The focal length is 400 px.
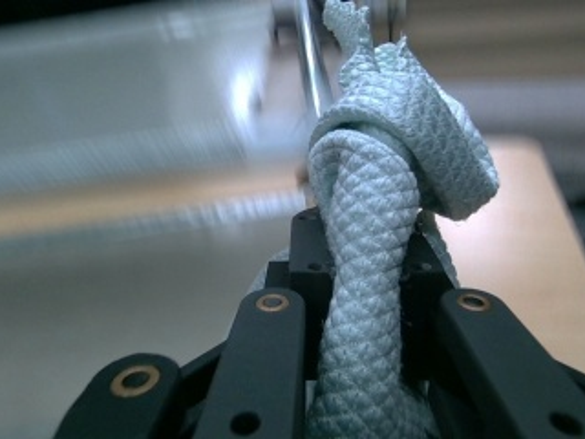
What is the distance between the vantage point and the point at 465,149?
0.288ft

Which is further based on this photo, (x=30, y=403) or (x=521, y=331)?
(x=30, y=403)

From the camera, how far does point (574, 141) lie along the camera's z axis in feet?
5.47

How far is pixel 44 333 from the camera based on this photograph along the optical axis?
339mm

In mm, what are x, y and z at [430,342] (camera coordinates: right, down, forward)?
(27, 24, 77)

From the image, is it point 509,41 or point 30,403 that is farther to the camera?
point 509,41

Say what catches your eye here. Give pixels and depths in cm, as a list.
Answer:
- cloth [388,183]: 8.0 cm

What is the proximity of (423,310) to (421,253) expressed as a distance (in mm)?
12

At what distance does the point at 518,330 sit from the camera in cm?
6.2

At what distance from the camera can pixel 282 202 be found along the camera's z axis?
0.44m

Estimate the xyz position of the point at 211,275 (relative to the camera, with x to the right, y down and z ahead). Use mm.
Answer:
(-72, 50, 360)

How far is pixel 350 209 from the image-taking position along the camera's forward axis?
81 millimetres

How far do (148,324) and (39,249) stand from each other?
0.653 feet

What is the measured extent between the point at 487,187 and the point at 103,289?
0.36 meters

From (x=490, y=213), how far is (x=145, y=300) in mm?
323

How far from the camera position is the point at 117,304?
35.2 centimetres

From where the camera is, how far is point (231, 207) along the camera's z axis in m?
0.45

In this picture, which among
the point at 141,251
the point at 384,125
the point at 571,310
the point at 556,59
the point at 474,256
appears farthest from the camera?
the point at 556,59
